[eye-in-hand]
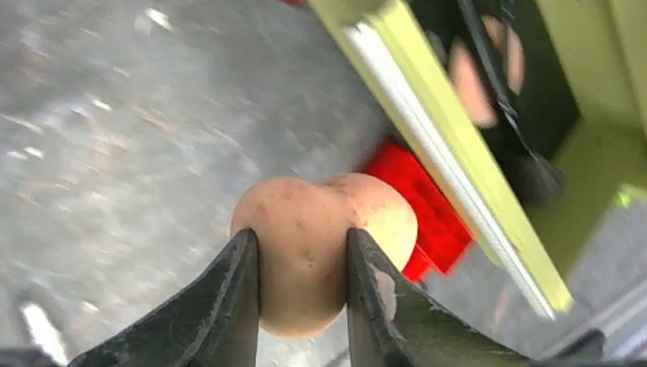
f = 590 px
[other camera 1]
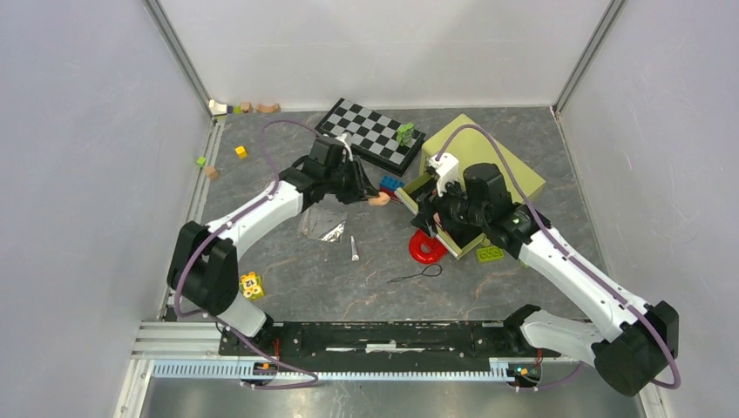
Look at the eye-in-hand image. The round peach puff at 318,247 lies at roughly 5 in from the camera.
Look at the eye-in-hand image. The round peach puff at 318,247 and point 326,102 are 7 in apart.
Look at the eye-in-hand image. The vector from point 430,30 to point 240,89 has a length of 4 in.
